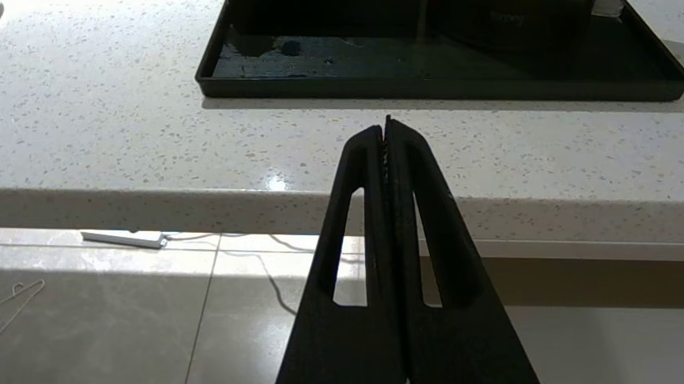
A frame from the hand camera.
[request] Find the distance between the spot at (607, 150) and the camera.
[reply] 0.337 meters or so.
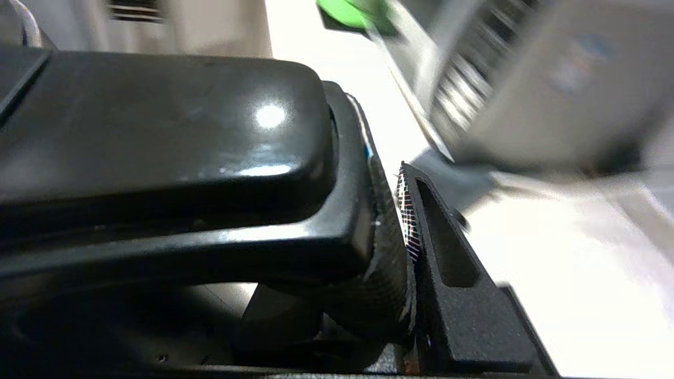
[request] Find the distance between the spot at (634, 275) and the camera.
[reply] 0.522 meters or so.
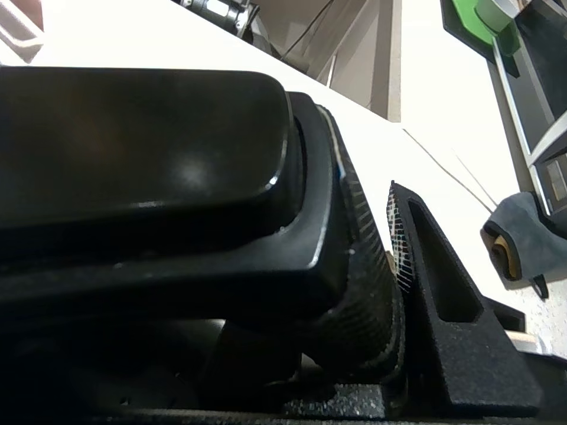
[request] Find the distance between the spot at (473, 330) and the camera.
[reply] 0.071 meters or so.
